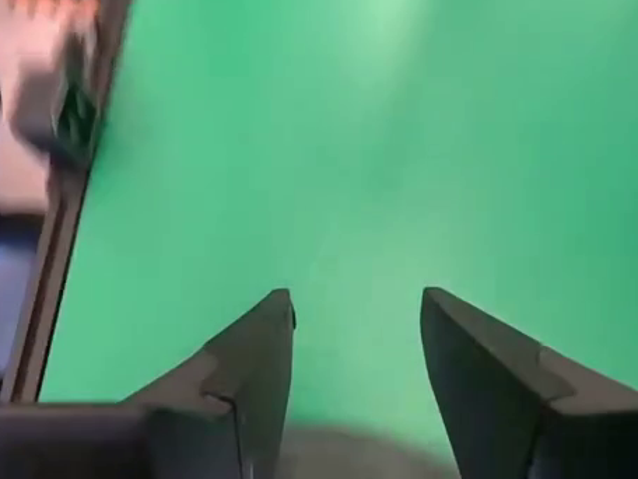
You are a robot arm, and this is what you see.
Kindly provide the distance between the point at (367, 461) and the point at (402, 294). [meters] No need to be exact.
0.10 meters
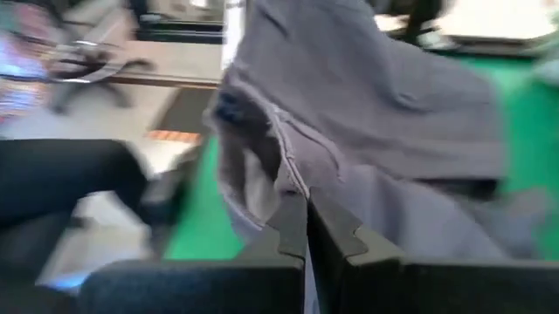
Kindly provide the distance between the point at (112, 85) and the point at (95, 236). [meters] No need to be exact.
1.09 meters
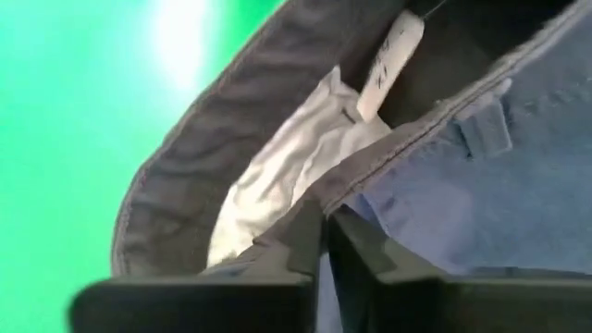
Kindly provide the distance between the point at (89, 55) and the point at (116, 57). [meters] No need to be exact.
0.02 meters
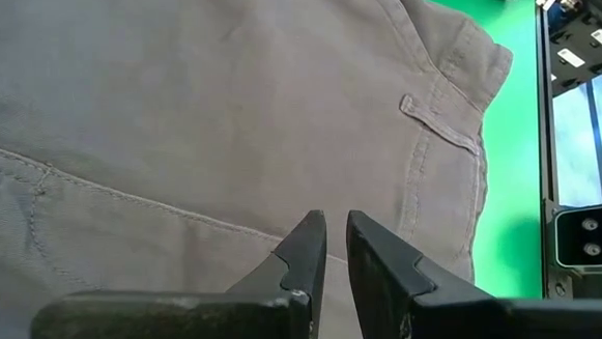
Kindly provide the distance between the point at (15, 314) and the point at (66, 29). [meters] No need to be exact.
0.12 meters
